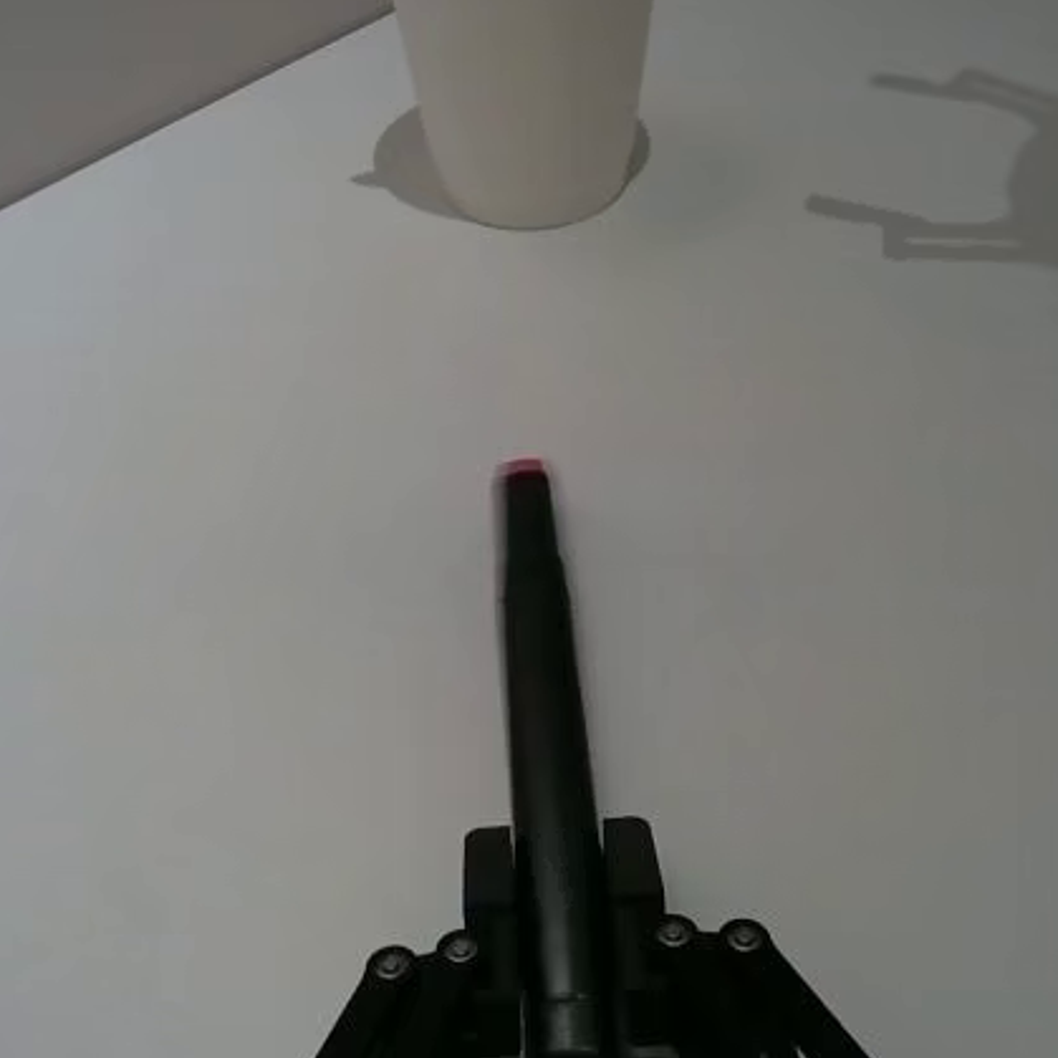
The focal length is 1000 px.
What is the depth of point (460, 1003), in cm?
14.0
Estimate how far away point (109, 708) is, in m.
0.21
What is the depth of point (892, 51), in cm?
37.8
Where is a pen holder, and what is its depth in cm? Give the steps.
Location: (518, 77)
Opposite edges: (409, 74), (639, 89)
Span in the image = √((639 − 409)² + (89 − 74)²) = 230 px
Physical span ≈ 6.7 cm
Distance from the camera = focal length × physical span ÷ span in the image = 1000 × 6.7 ÷ 230 = 29.1 cm
